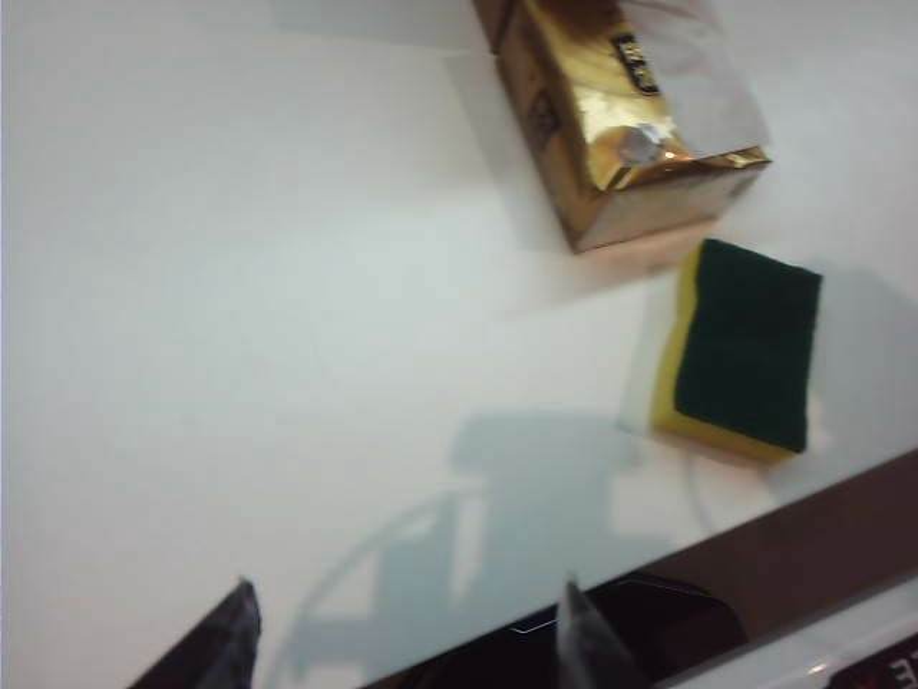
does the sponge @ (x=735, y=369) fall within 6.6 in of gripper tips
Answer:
Nope.
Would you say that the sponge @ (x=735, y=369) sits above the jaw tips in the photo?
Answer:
Yep.
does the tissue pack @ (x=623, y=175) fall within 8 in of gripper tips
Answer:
Nope.
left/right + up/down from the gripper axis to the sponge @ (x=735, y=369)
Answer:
5.5 in to the right / 3.5 in down.
